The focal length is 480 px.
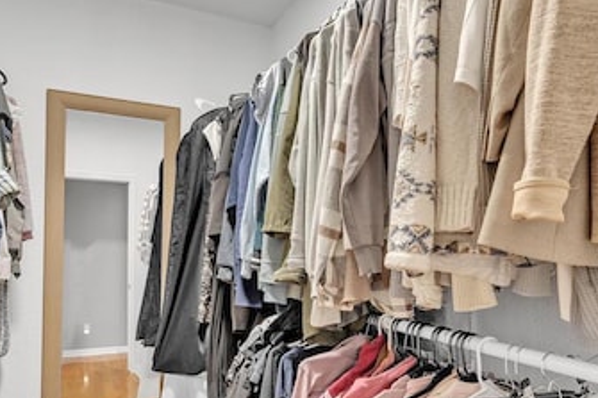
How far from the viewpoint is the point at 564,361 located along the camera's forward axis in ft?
2.35

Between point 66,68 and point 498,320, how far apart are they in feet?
7.11

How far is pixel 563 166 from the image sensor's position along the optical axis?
0.52 m

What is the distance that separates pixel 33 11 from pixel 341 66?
1.85m

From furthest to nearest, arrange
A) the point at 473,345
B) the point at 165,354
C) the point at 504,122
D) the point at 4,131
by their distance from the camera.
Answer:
1. the point at 165,354
2. the point at 4,131
3. the point at 473,345
4. the point at 504,122

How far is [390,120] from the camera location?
0.97 metres

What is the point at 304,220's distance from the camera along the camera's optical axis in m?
1.16

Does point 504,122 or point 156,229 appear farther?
point 156,229

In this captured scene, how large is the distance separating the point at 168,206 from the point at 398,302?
1717mm

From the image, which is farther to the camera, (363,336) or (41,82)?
(41,82)

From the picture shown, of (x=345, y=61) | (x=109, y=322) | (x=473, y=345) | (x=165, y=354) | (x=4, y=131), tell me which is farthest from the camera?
(x=109, y=322)

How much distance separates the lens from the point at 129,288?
2.41 meters

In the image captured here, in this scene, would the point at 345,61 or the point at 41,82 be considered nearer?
the point at 345,61

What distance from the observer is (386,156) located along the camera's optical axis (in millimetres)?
986

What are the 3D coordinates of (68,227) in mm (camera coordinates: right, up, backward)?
(-1113, -147, -2310)

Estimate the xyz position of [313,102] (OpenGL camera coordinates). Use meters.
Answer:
(0.03, 0.23, -1.19)

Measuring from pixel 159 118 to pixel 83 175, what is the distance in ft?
1.54

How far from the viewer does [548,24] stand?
544 mm

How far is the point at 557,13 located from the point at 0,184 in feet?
4.54

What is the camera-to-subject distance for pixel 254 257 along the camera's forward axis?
137cm

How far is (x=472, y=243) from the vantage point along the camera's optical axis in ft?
2.38

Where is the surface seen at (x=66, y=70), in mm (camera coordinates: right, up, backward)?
(-1091, 590, -2327)

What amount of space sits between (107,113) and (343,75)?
5.50 ft
